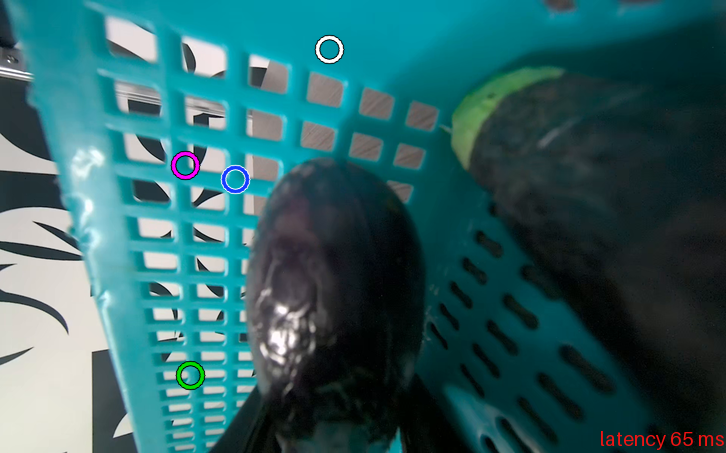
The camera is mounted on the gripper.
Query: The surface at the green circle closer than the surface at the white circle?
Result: No
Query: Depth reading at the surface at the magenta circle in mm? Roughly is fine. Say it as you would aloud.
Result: Sixty-seven millimetres
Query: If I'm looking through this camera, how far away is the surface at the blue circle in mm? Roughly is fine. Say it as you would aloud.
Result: Seventy-one millimetres
